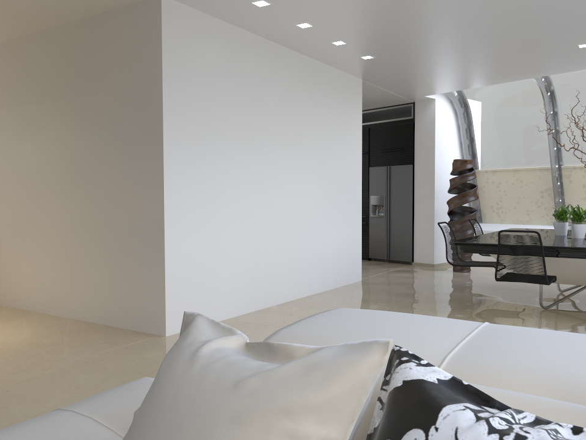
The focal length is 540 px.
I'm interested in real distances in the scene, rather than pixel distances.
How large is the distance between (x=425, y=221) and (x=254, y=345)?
344 inches

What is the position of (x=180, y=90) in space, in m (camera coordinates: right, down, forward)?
(-0.99, -1.14, 4.75)

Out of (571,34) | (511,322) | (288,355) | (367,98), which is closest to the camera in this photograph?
(288,355)

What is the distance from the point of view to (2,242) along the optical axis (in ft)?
19.8

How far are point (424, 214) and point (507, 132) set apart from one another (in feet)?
6.65

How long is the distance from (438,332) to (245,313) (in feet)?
14.4

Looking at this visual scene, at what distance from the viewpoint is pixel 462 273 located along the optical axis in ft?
28.0

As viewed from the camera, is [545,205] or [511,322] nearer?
[511,322]

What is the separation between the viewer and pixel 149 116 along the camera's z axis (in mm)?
4675

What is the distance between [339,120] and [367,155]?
3.26 m

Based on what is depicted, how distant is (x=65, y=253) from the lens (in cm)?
540

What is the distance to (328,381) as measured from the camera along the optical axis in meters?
0.80

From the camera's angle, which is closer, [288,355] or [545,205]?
[288,355]

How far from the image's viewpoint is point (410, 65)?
6.95m

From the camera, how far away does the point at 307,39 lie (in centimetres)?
580

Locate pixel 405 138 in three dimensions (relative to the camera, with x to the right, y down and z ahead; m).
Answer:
(2.02, -1.46, 9.69)

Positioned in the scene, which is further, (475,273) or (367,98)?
(367,98)

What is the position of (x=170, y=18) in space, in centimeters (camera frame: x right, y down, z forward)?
(-105, -173, 465)

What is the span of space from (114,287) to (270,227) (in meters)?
1.76

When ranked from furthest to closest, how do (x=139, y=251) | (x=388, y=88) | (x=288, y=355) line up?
(x=388, y=88)
(x=139, y=251)
(x=288, y=355)

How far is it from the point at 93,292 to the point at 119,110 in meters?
1.74

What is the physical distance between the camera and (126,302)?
4.92 metres

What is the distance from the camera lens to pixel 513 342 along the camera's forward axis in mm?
1216
